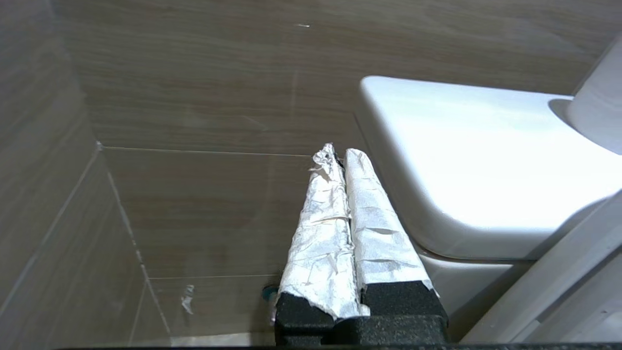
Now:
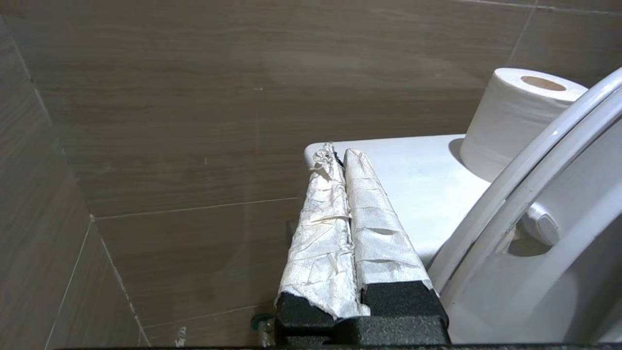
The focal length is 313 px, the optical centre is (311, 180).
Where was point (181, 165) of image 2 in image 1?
[204, 95]
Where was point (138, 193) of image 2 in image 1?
[152, 123]
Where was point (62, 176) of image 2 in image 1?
[64, 86]
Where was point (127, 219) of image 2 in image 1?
[138, 154]
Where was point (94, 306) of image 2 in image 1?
[93, 245]
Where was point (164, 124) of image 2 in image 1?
[188, 36]
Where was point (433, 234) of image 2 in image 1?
[547, 204]
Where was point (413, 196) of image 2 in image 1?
[510, 152]
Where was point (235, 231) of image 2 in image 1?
[258, 186]
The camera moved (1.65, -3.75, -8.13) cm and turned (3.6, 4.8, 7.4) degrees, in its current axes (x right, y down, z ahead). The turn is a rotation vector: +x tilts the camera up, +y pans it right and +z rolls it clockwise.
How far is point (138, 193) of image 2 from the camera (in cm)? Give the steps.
Same point in image 1: (152, 123)
Lens distortion: small
Corrected for the turn = (152, 123) rotated by (-3.6, -4.8, -7.4) degrees = (114, 164)
Parallax in y = 164 − 193 = -29 px
Pixels from centre = 164 − 180 = -16 px
Depth = (focal length × move down − pixels from centre × move ahead) ÷ parallax = (313 × (-3.75) − (-16) × (-8.13)) ÷ (-29) = (-1173.75 − 130.08) ÷ (-29) = -1303.83 ÷ (-29) = 45.0 cm
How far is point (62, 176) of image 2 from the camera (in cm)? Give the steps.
Same point in image 1: (64, 86)
Lens distortion: small
Corrected for the turn = (64, 86) rotated by (-3.6, -4.8, -7.4) degrees = (13, 137)
Parallax in x = 13 − 62 = -49 px
Pixels from centre = 13 − 311 = -298 px
Depth = (focal length × move right − pixels from centre × move ahead) ÷ parallax = (313 × 1.65 − (-298) × (-8.13)) ÷ (-49) = (516.45 − 2422.74) ÷ (-49) = -1906.29 ÷ (-49) = 38.9 cm
